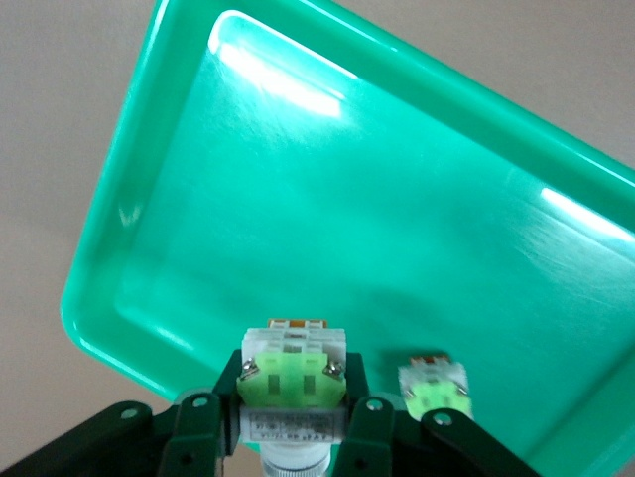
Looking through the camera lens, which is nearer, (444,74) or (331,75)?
(444,74)

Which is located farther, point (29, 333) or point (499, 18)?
point (29, 333)

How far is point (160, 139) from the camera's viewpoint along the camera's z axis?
0.22 m

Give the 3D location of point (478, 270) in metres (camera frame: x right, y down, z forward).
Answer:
(0.091, 0.016, 0.221)

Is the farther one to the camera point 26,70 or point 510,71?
point 26,70

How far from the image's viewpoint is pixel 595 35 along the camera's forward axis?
182 millimetres

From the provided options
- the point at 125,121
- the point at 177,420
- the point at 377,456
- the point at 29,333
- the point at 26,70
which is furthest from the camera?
the point at 29,333

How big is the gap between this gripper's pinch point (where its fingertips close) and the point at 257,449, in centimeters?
11.2

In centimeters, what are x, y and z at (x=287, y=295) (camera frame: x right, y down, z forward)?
(-2.1, 3.4, 24.5)

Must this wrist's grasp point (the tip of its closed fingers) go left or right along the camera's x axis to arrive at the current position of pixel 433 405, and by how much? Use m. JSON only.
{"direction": "right", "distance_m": 0.073}

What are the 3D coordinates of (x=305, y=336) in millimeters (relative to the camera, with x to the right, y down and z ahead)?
(-5, 32, 134)

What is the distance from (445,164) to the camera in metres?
0.21

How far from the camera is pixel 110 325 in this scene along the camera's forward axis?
0.26 meters

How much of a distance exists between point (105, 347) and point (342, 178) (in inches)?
7.54

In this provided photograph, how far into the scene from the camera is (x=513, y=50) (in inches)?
7.45

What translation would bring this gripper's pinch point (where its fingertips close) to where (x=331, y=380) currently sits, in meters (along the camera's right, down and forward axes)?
(0.014, -0.018, -0.041)

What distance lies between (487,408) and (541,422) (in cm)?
3.3

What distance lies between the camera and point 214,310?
0.26 metres

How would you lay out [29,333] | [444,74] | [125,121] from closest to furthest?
1. [444,74]
2. [125,121]
3. [29,333]

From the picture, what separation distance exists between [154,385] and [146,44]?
202mm

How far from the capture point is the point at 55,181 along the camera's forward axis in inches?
9.90

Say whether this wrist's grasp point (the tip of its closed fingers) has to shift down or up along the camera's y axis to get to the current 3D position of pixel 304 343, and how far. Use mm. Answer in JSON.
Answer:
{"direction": "up", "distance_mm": 29}

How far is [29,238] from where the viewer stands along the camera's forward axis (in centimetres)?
26.7

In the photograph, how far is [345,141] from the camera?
0.21 meters

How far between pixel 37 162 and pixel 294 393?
23.9 centimetres

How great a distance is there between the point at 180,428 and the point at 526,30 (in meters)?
0.22
